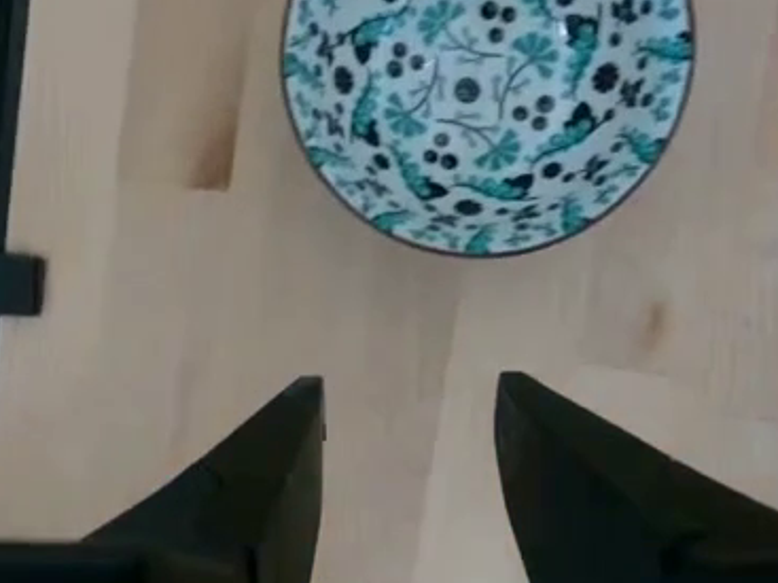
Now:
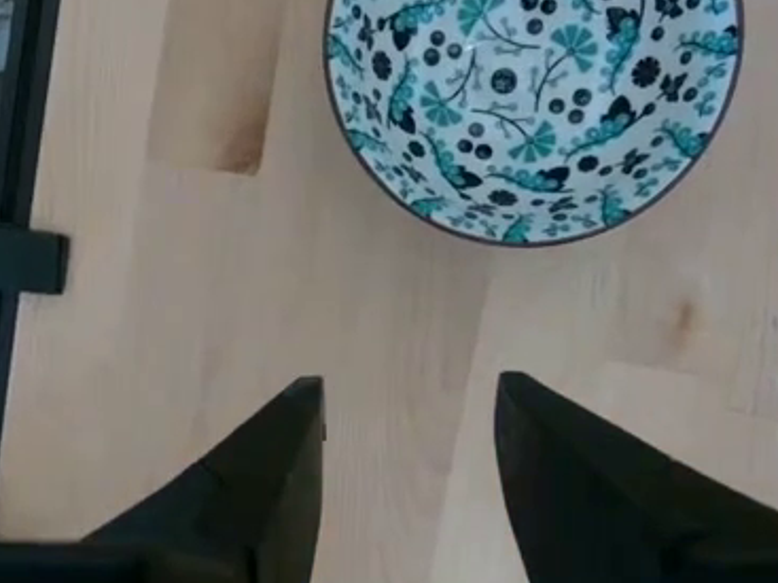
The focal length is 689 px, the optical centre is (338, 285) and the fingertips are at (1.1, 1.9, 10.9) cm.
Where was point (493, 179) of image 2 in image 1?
[459, 189]
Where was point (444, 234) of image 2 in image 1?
[406, 247]
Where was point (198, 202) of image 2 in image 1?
[170, 219]
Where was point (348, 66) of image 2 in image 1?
[307, 84]
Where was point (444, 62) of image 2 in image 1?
[407, 74]
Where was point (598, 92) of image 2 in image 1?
[561, 98]
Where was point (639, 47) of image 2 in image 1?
[598, 53]
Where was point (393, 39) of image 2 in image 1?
[354, 53]
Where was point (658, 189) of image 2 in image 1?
[617, 196]
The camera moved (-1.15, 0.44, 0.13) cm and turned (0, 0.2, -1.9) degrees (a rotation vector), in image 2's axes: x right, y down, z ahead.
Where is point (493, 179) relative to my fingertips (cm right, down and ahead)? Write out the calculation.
Same point in image 1: (459, 189)
Lens distortion: small
Without the rotation = (459, 189) rotated by (0, -0.2, 1.9) degrees = (460, 193)
Shift in x = 460 - 493 = -33 px
Pixels from centre = 460 - 338 = 122 px
Depth = (focal length * move right - pixels from centre * move ahead) / shift = (689 * (-1.15) - 122 * 0.13) / (-33) = (-792.35 - 15.86) / (-33) = -808.21 / (-33) = 24.5 cm
Right of the camera = (x - centre x) * depth / focal length = (493 - 338) * 24.5 / 689 = 5.5 cm
Down from the camera = (y - centre y) * depth / focal length = (179 - 285) * 24.5 / 689 = -3.8 cm
From the fingertips = (right, down, depth) - fingertips = (5.5, -3.8, 24.5) - (1.1, 1.9, 10.9) = (4.4, -5.7, 13.6) cm
Is that point where the fingertips would close? no
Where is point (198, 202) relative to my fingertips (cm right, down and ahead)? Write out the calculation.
Same point in image 1: (170, 219)
Lens distortion: small
Without the rotation = (170, 219) rotated by (0, -0.2, 1.9) degrees = (170, 213)
Shift in x = 170 - 198 = -28 px
Pixels from centre = 170 - 338 = -168 px
Depth = (focal length * move right - pixels from centre * move ahead) / shift = (689 * (-1.15) - (-168) * 0.13) / (-28) = (-792.35 - (-21.84)) / (-28) = -770.51 / (-28) = 27.5 cm
Right of the camera = (x - centre x) * depth / focal length = (198 - 338) * 27.5 / 689 = -5.6 cm
Down from the camera = (y - centre y) * depth / focal length = (202 - 285) * 27.5 / 689 = -3.3 cm
From the fingertips = (right, down, depth) - fingertips = (-5.6, -3.3, 27.5) - (1.1, 1.9, 10.9) = (-6.7, -5.2, 16.6) cm
Is that point where the fingertips would close? no
